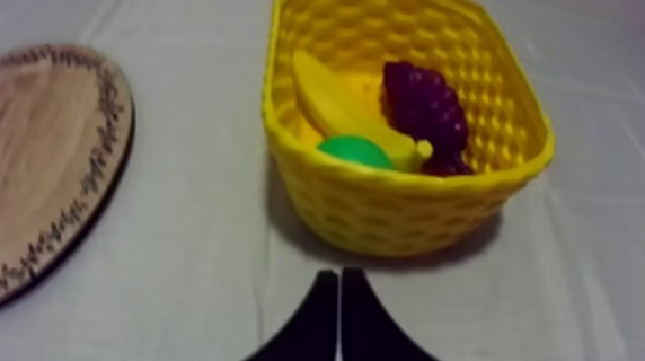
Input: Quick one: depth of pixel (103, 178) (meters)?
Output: Approximately 0.303 meters
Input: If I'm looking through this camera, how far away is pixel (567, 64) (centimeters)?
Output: Approximately 48.5 centimeters
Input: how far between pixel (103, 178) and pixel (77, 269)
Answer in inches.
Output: Approximately 2.8 inches
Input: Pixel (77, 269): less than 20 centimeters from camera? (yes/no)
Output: No
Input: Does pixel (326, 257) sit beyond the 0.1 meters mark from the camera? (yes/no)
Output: Yes
